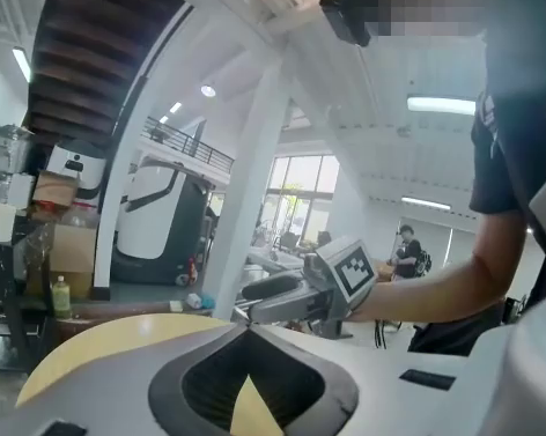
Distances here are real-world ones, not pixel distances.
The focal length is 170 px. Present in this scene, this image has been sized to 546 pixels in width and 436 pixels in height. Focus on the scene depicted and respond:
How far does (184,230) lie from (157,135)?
631.1cm

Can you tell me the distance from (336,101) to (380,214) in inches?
163.06

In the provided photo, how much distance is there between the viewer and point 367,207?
5.353m

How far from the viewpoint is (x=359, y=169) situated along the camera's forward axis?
153.64 inches

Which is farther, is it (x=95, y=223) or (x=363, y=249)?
(x=95, y=223)

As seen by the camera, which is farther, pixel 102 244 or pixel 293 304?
pixel 102 244

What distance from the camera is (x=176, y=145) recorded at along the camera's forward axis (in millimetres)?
5993

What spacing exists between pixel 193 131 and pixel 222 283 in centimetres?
733.2

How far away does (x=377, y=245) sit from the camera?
5028 millimetres

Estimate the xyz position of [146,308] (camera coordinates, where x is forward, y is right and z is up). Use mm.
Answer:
(891, -839, -597)

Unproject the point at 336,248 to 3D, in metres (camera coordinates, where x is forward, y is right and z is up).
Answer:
(0.250, 0.093, -0.043)

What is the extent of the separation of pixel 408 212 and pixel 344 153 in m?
3.488

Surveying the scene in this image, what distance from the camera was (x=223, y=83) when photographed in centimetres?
458.0

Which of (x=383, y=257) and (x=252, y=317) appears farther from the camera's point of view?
(x=383, y=257)

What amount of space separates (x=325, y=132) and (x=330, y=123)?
15.4 cm

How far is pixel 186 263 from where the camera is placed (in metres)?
1.419

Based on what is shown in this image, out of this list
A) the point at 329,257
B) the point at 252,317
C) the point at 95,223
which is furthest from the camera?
the point at 95,223

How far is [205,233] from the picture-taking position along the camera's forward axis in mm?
1829

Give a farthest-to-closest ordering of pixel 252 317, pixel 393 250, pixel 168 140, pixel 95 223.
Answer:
pixel 168 140 → pixel 393 250 → pixel 95 223 → pixel 252 317

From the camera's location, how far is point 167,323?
361 millimetres

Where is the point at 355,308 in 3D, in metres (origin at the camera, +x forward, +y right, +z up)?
(0.223, 0.122, -0.126)

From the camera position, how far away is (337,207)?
576.0 cm

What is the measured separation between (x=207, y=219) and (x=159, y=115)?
6.408 m
